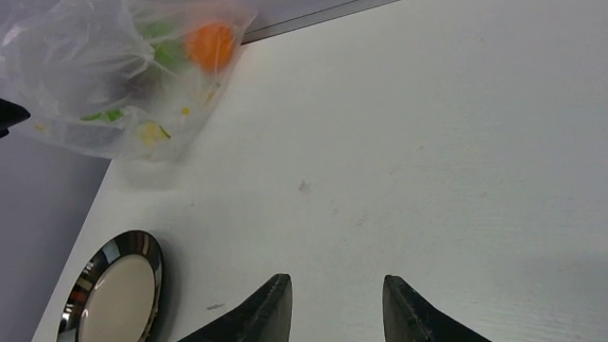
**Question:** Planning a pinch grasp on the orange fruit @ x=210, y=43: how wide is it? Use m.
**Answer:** 0.077

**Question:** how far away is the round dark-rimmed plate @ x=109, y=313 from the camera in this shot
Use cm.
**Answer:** 56.1

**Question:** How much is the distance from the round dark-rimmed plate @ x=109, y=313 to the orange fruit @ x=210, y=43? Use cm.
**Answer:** 42.1

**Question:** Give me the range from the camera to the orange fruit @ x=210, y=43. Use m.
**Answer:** 0.637

